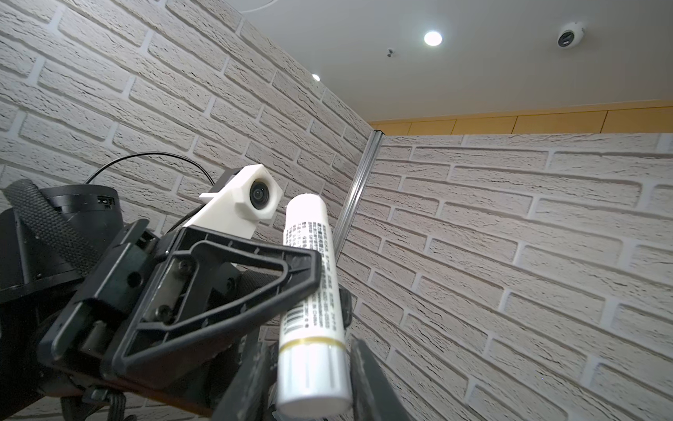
- What is the distance between the point at (397, 342) and the point at (350, 369), measured point to point in inches?
- 27.2 inches.
- how much deeper in the frame is the point at (382, 283) than the point at (398, 369)
(Unit: inches)
- 4.2 inches.
- Report the point-to-point distance between the point at (398, 369) and the point at (382, 283). (Unit: inches)
- 8.2 inches.
- How far into the scene is the point at (326, 224), counting from the camera in inches?
- 5.3 inches.
- Let me know whether the point at (397, 342) is farther from the camera than 40 inches.
- Nope.
- How far into the scene is the point at (319, 90), counting from the camera in inches?
- 31.2 inches.
- What depth would a depth sensor at the camera report for the point at (197, 268) in inches?
- 5.0 inches.
